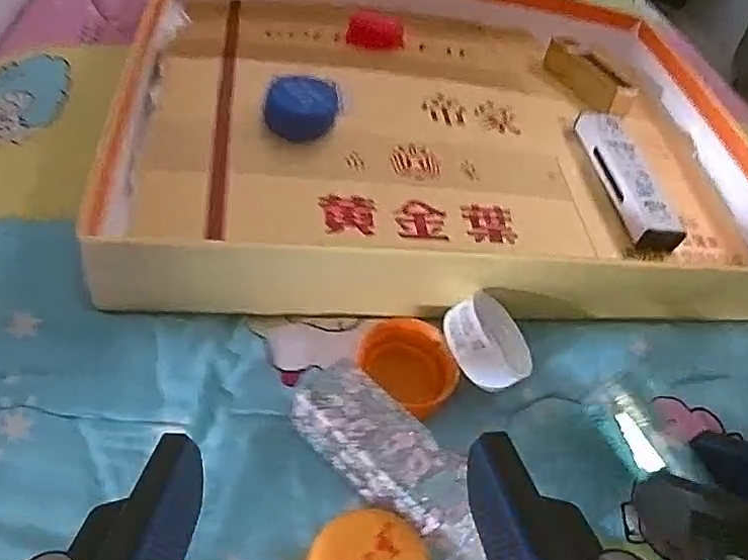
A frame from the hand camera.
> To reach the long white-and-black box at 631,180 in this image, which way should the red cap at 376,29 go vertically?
down
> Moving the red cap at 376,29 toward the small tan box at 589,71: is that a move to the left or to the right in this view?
right
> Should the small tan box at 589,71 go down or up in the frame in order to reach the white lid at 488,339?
down
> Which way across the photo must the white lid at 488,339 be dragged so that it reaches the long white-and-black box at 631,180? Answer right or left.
right
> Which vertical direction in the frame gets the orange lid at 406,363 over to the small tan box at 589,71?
up
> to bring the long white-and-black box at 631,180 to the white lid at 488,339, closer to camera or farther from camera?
closer
